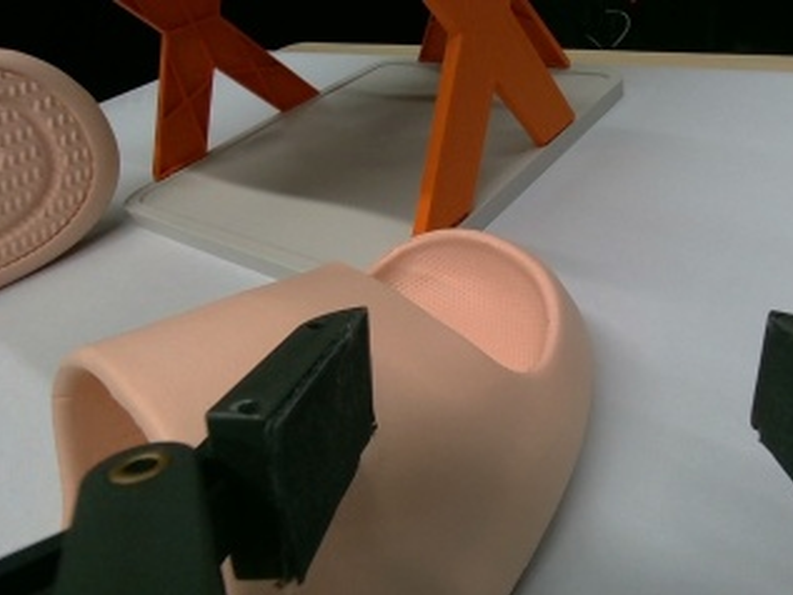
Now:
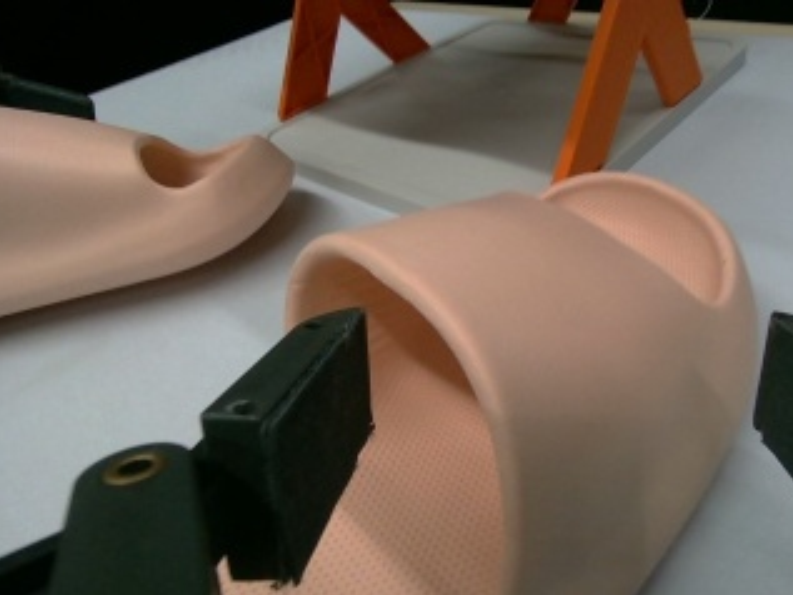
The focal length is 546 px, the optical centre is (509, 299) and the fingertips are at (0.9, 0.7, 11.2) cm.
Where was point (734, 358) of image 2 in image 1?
[553, 426]
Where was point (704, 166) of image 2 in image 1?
[581, 202]
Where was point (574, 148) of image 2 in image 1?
[430, 202]
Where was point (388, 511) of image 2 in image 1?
out of view
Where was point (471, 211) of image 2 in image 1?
[257, 300]
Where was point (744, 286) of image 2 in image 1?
[572, 343]
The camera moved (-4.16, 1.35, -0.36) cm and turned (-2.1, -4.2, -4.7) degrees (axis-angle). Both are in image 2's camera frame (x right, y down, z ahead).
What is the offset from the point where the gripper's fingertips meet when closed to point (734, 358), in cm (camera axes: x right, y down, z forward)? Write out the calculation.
Match in image 1: (553, 426)
Lens distortion: small
With the camera's turn undone = (553, 426) rotated by (2.1, 4.2, 4.7) degrees = (583, 411)
Shift in x = 583 - 734 = -151 px
Pixels from centre = 583 - 509 = 74 px
Depth = (focal length * move right - pixels from centre * move ahead) / shift = (546 * (-4.16) - 74 * (-0.36)) / (-151) = (-2271.36 - (-26.64)) / (-151) = -2244.72 / (-151) = 14.9 cm
Right of the camera = (x - centre x) * depth / focal length = (734 - 509) * 14.9 / 546 = 6.1 cm
Down from the camera = (y - centre y) * depth / focal length = (358 - 299) * 14.9 / 546 = 1.6 cm
From the fingertips = (right, down, depth) - fingertips = (6.1, 1.6, 14.9) - (0.9, 0.7, 11.2) = (5.2, 0.9, 3.7) cm
Between the fingers? no
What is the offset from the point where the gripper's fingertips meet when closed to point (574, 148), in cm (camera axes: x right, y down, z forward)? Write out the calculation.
Match in image 1: (430, 202)
Lens distortion: small
With the camera's turn undone = (430, 202) rotated by (2.1, 4.2, 4.7) degrees = (479, 177)
Shift in x = 479 - 574 = -95 px
Pixels from centre = 479 - 509 = -30 px
Depth = (focal length * move right - pixels from centre * move ahead) / shift = (546 * (-4.16) - (-30) * (-0.36)) / (-95) = (-2271.36 - 10.8) / (-95) = -2282.16 / (-95) = 24.0 cm
Right of the camera = (x - centre x) * depth / focal length = (574 - 509) * 24.0 / 546 = 2.9 cm
Down from the camera = (y - centre y) * depth / focal length = (148 - 299) * 24.0 / 546 = -6.6 cm
From the fingertips = (right, down, depth) - fingertips = (2.9, -6.6, 24.0) - (0.9, 0.7, 11.2) = (2.0, -7.3, 12.8) cm
Between the fingers? no
